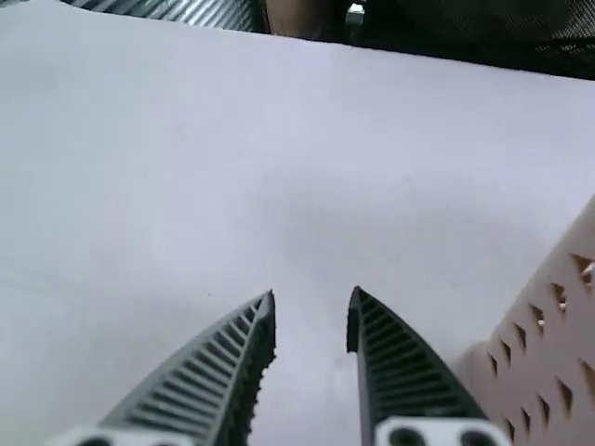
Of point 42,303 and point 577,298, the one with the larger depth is point 42,303.
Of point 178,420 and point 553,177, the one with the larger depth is point 553,177.
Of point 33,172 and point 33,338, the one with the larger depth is point 33,172.
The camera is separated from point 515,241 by 26 cm.
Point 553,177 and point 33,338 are 34 cm apart.
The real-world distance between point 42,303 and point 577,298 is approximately 26 cm.
